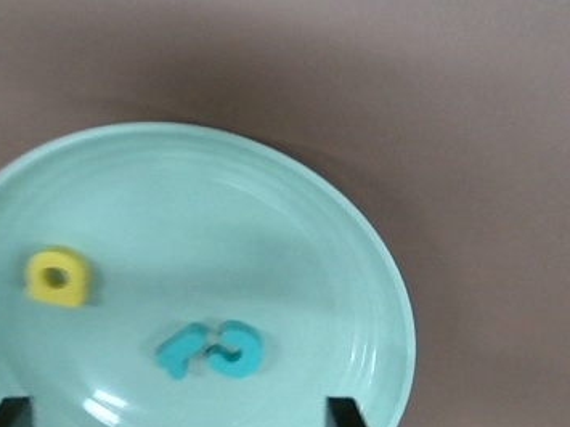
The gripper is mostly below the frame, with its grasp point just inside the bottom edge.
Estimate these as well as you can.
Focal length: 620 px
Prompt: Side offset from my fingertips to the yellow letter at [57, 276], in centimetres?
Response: left 5.9

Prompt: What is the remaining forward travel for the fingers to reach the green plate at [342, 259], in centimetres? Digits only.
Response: 9.0

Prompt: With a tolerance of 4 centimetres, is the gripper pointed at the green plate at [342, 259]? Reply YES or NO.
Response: NO

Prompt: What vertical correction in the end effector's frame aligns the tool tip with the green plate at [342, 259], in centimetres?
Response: up 2.5

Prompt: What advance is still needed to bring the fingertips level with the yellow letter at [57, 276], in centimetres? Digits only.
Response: 10.5

